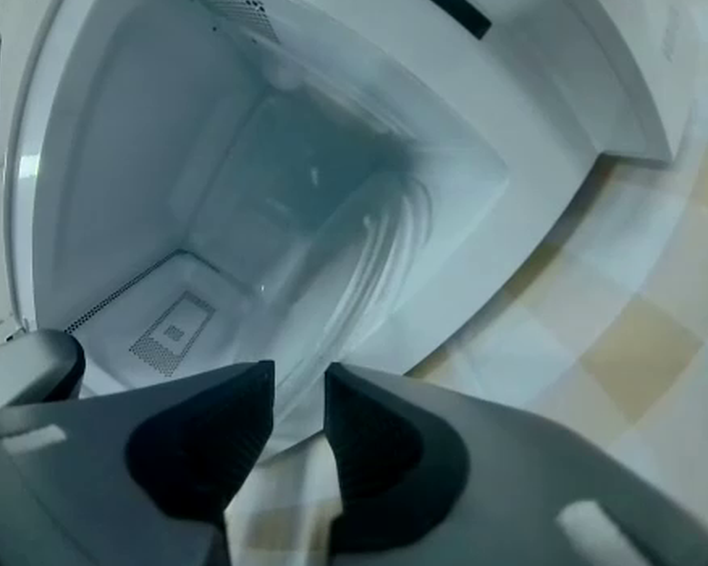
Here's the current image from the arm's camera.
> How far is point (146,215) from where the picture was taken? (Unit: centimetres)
approximately 21.0cm
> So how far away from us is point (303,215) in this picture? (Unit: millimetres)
approximately 323mm
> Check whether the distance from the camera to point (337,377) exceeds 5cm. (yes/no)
yes
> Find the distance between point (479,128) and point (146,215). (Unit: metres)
approximately 0.314m
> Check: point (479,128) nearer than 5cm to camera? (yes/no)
no
